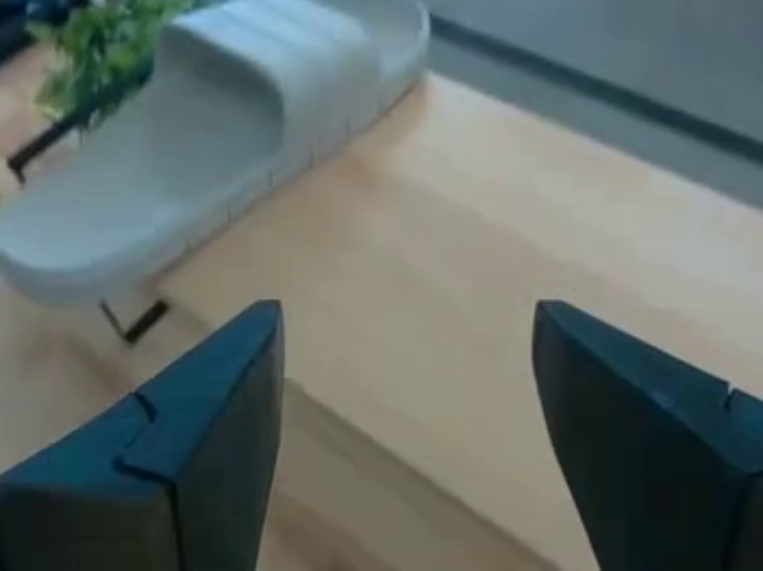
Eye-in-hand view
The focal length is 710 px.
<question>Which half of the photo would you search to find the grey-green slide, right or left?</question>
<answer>Left</answer>
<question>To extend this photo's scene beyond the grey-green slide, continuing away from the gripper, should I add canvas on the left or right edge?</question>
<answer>Left</answer>
